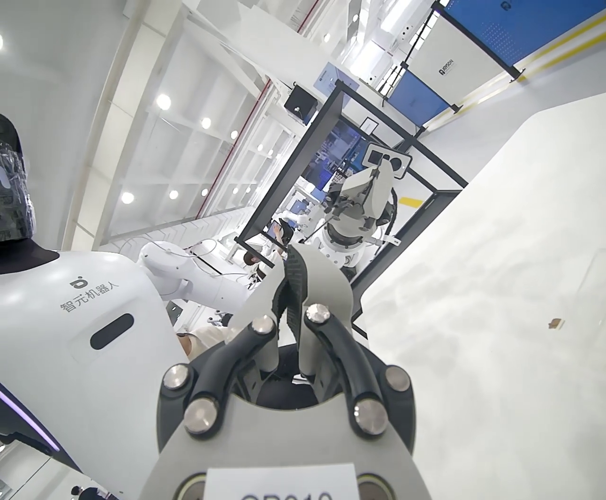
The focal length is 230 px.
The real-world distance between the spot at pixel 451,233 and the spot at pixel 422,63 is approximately 8.2 feet.
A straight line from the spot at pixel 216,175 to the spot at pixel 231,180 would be 1.0 feet long.
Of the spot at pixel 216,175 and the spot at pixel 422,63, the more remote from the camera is the spot at pixel 216,175.
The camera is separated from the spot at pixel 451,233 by 1.5 feet.
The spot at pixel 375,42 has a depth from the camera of 13.4 feet.
